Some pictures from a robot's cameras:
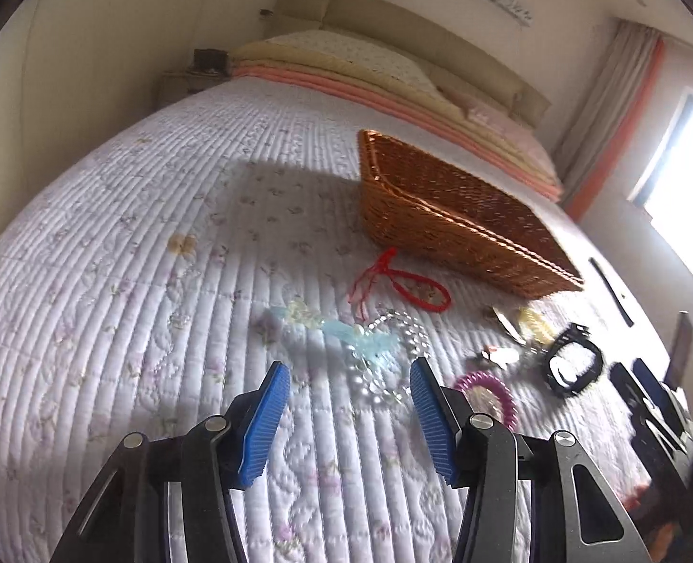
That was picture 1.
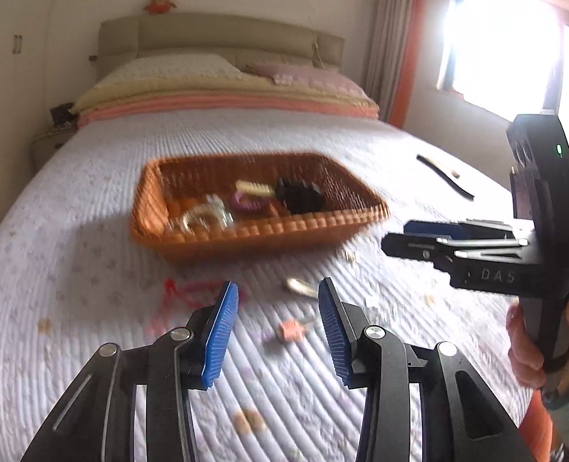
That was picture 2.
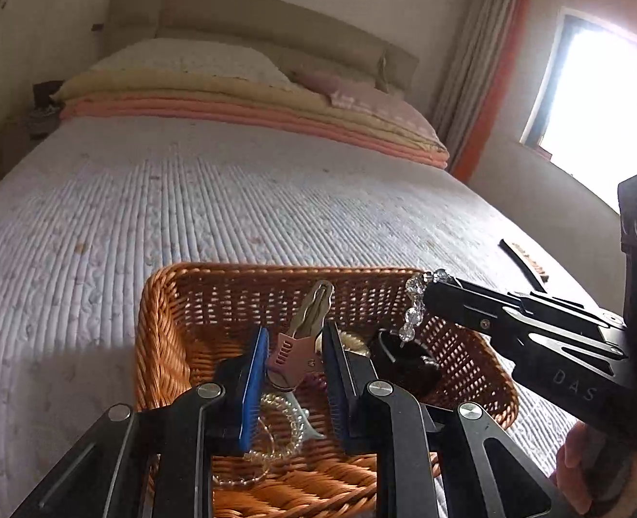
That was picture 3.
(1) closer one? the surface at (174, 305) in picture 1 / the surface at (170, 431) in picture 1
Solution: The surface at (170, 431) in picture 1
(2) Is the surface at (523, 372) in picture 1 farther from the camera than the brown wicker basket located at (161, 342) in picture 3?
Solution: Yes
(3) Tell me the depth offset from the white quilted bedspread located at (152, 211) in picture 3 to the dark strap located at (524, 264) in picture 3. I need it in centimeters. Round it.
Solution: 31cm
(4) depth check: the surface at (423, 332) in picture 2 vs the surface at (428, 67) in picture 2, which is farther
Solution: The surface at (428, 67) in picture 2
